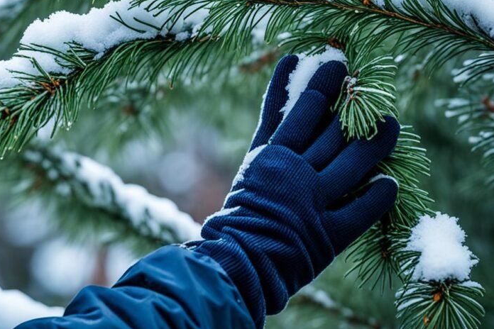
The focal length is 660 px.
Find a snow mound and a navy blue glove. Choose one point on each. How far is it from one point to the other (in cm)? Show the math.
Snow mound: pixel (440, 249), depth ≈ 55.7 cm
Navy blue glove: pixel (297, 193), depth ≈ 60.4 cm
Difference in the image plane ≈ 11.9 cm
Depth difference = 60.4 − 55.7 = 4.7 cm
Distance = √(difference in the image plane² + depth difference²) = √(11.9² + 4.7²) = 12.8 cm
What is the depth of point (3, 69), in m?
0.587
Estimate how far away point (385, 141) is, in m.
0.608
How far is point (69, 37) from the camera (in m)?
0.612
